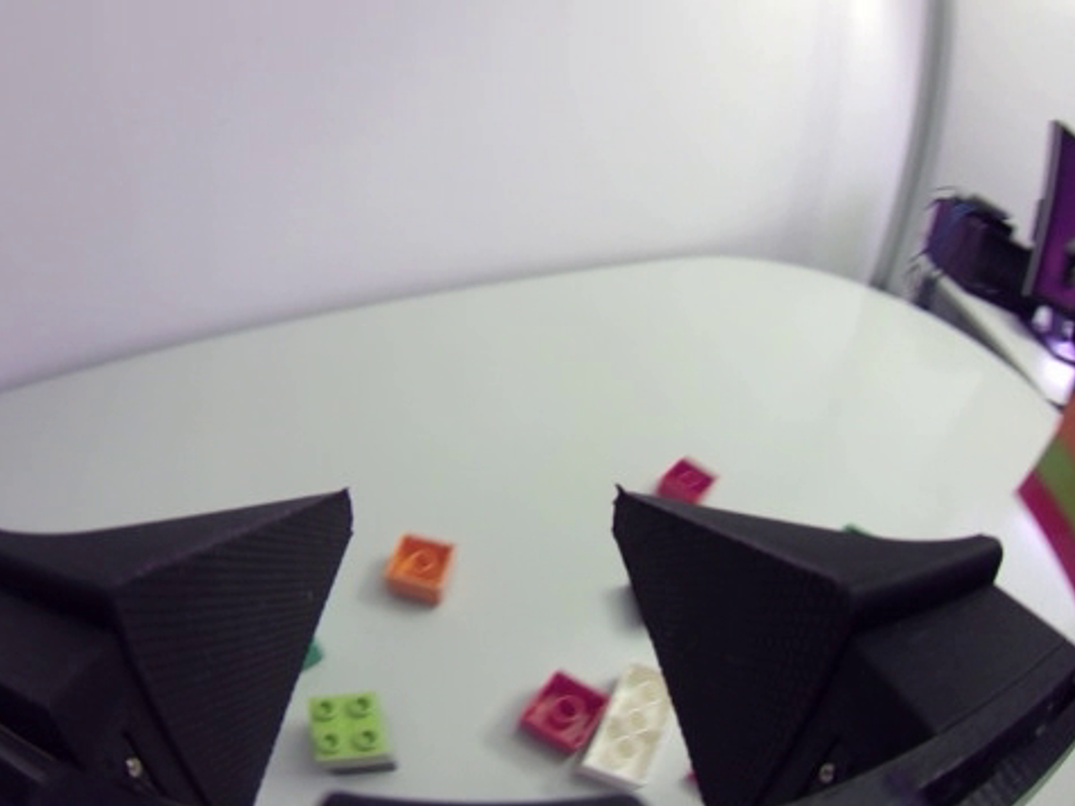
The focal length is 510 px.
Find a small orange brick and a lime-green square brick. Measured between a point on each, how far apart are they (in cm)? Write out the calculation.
Small orange brick: at (419, 567), depth ~ 27.8 cm
Lime-green square brick: at (349, 746), depth ~ 16.6 cm
Difference in the image plane ~ 4.6 cm
Depth difference = 27.8 - 16.6 = 11.2 cm
Distance = sqrt(difference in the image plane**2 + depth difference**2) = sqrt(4.6**2 + 11.2**2) = 12.1 cm
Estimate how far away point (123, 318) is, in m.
0.448
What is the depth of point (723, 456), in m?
0.380
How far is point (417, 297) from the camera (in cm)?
57.9
